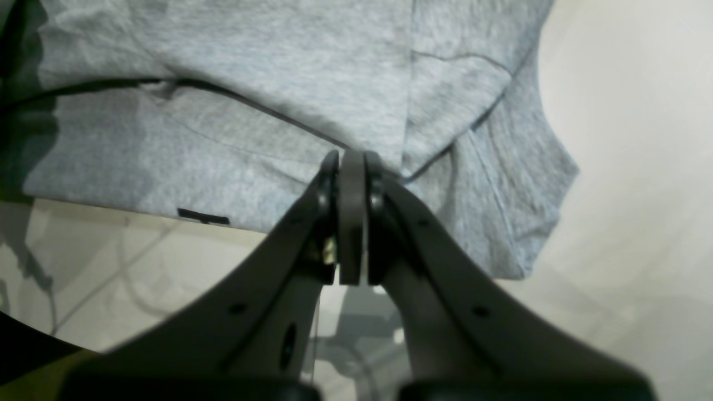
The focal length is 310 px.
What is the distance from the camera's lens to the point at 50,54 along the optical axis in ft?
0.345

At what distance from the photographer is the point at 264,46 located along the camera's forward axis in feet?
0.313

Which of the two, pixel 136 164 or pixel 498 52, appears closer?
pixel 498 52

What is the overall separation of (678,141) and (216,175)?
0.464 ft

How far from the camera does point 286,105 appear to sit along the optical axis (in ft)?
0.301

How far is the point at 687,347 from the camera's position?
0.290 ft

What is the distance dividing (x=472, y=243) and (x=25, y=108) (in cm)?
17.5

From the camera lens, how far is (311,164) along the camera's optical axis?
96 mm

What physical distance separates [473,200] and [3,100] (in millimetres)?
177

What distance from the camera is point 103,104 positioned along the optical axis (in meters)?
0.114

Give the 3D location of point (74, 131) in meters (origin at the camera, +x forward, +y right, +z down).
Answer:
(0.119, -0.111, -0.027)

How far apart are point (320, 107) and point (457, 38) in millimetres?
43

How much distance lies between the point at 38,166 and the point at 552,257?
19.3cm

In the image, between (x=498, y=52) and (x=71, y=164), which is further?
(x=71, y=164)

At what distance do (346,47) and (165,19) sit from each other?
58mm

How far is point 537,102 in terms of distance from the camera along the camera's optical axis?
8.7cm

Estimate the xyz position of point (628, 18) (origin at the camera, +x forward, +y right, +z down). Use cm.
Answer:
(8.4, 7.6, -5.1)

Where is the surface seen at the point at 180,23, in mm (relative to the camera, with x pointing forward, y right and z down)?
(96, -56, -56)

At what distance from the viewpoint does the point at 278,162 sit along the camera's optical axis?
0.319 ft

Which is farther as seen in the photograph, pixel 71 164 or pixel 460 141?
pixel 71 164

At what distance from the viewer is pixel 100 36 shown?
10.1cm
